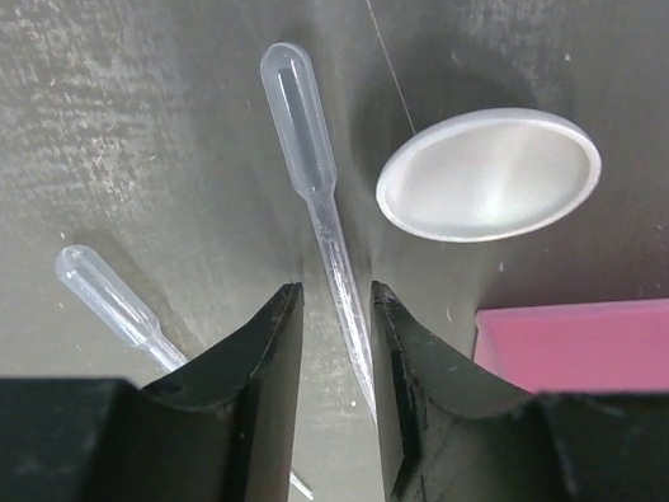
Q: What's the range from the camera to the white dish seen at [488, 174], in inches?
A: approximately 5.0 in
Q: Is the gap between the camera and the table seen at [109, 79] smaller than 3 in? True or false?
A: false
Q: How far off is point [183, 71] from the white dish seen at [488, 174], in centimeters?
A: approximately 8.0 cm
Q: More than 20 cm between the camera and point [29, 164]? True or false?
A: false
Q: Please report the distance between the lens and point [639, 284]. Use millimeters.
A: approximately 163 mm
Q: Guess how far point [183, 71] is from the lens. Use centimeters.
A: approximately 11.8 cm
